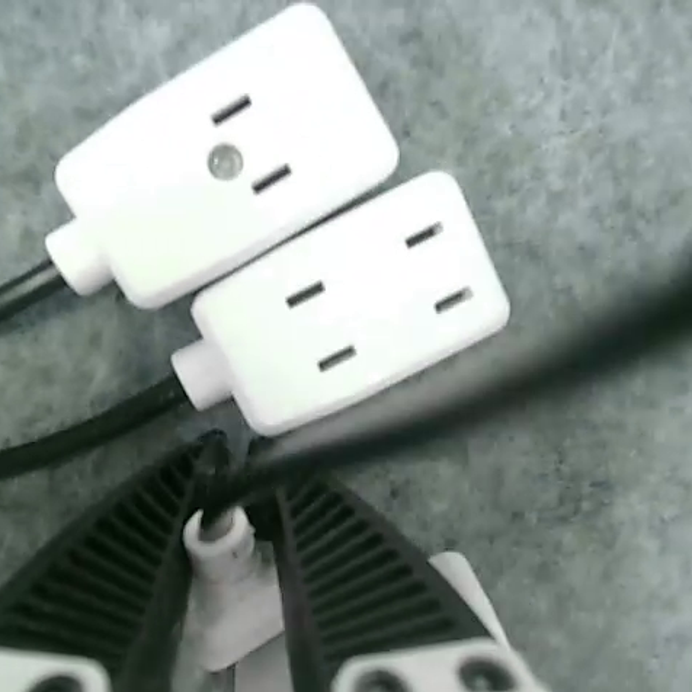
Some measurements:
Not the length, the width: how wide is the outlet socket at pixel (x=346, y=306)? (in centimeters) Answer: roughly 2.9 centimeters
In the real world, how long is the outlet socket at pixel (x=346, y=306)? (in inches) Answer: roughly 1.8 inches
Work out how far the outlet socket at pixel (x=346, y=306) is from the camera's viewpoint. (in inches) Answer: roughly 4.2 inches
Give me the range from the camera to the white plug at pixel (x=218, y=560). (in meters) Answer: roughly 0.106 meters
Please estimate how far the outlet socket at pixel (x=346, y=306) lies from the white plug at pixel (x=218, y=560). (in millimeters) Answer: roughly 46 millimeters
